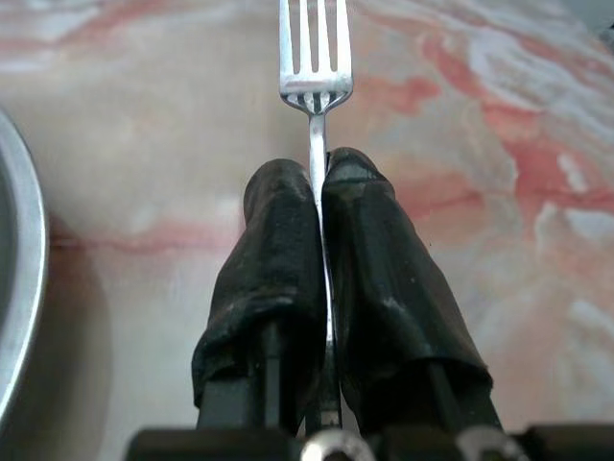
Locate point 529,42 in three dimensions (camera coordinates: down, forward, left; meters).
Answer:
(-0.142, 0.297, -0.173)

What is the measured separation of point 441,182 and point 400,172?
0.020m

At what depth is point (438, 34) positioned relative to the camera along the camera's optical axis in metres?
0.274

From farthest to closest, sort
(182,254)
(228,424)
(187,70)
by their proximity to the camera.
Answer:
(187,70), (182,254), (228,424)

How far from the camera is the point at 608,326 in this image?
145mm

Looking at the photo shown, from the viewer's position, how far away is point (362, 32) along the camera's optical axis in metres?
0.252

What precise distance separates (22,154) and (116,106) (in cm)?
6.5

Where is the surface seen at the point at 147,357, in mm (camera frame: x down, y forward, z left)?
(37, 108, 44)

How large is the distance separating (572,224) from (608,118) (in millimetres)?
120

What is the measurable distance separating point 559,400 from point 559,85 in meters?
0.223

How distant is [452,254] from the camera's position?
0.150m

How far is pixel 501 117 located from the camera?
0.220 m

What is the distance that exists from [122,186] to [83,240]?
2.5cm

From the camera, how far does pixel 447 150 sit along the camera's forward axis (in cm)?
19.0

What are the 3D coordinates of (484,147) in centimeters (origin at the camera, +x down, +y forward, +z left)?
(-4.1, 19.8, -9.2)

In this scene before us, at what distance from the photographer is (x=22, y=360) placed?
0.258 feet

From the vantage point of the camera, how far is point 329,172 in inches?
3.98

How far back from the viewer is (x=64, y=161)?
0.143m

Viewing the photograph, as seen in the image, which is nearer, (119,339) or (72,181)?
(119,339)

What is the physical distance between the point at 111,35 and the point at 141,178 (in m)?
0.103

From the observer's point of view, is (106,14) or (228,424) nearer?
(228,424)

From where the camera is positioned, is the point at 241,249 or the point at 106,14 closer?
the point at 241,249

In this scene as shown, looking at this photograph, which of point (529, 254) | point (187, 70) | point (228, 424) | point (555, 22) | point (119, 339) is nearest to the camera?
point (228, 424)
